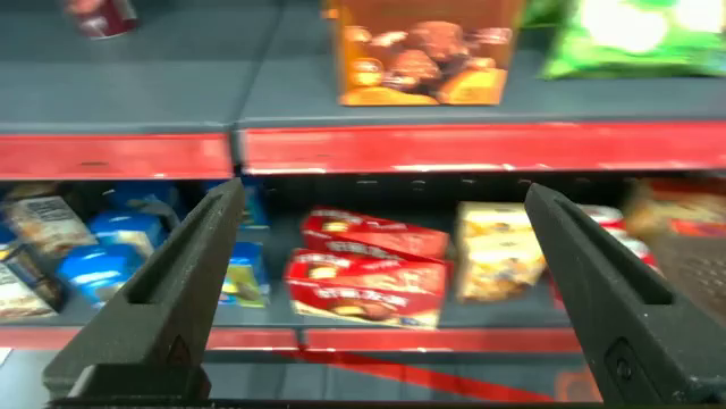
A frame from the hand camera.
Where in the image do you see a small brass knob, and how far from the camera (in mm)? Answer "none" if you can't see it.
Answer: none
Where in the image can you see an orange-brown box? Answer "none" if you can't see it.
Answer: [425, 51]
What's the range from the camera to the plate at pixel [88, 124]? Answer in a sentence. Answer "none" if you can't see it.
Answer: none
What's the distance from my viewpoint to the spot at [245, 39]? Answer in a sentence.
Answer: It's about 392 millimetres away.
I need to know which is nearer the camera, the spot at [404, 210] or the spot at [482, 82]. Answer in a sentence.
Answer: That's the spot at [482, 82].
